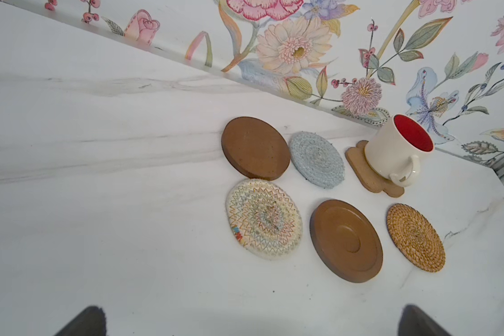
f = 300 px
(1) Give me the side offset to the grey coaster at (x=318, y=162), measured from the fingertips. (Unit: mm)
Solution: 105 millimetres right
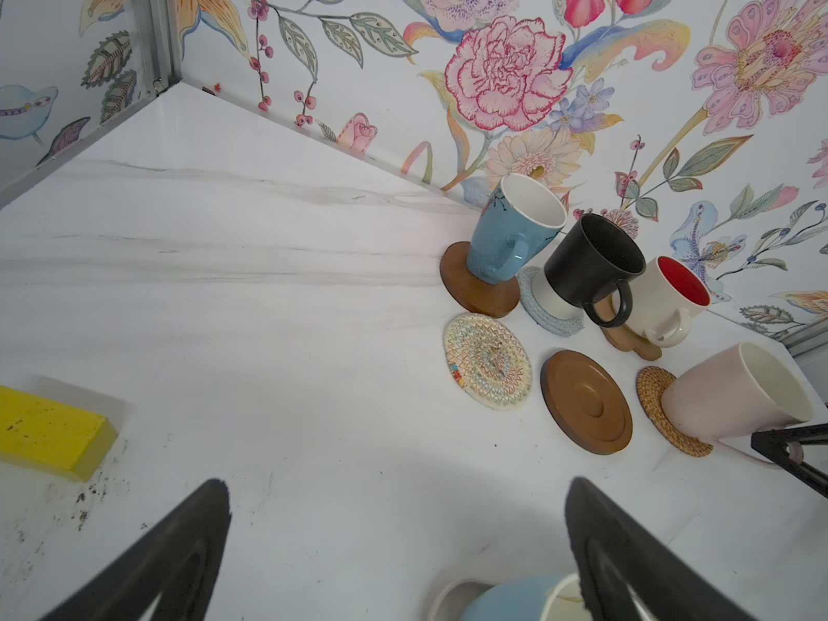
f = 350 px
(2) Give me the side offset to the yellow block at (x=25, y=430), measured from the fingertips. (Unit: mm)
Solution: 205 millimetres left
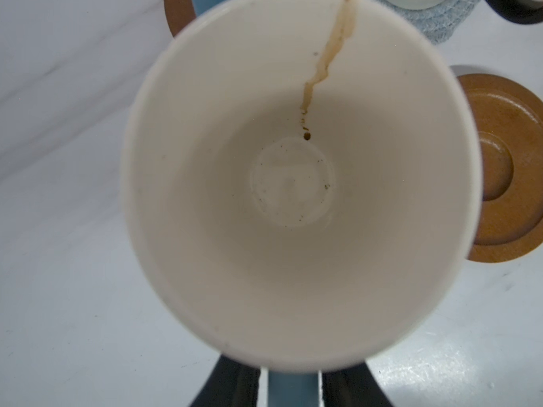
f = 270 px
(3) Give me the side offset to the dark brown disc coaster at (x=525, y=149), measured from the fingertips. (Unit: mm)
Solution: 146 millimetres right
